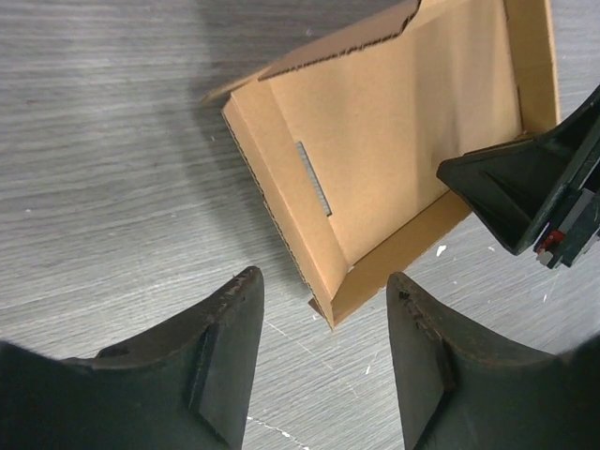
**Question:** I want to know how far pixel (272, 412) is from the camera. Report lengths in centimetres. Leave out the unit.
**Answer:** 26.3

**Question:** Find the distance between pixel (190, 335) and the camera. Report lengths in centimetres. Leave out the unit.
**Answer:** 8.4

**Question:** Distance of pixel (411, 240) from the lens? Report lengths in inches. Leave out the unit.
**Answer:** 10.5

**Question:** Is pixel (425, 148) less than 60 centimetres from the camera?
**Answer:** yes

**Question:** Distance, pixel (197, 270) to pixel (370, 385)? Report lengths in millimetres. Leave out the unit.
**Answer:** 169

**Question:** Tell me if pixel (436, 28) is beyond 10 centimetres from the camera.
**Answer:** yes

